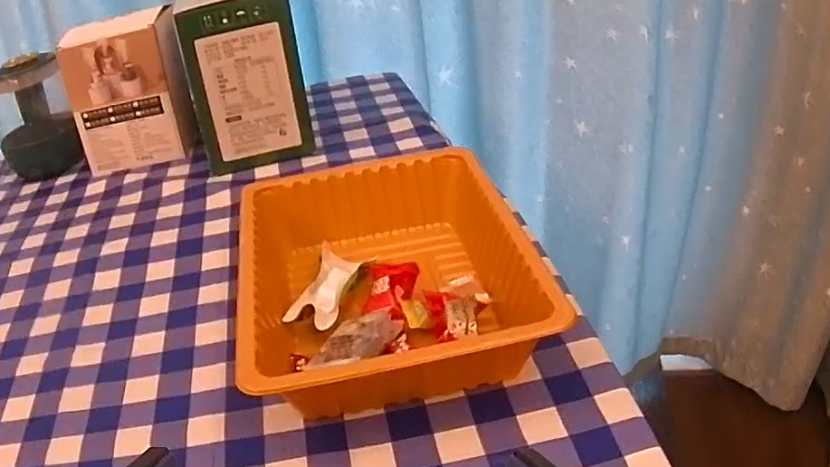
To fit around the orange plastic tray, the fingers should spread 215 mm.
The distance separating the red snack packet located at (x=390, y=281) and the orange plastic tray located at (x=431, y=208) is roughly 135 mm.
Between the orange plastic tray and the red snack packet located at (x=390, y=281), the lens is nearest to the red snack packet.
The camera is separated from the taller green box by 677 mm.
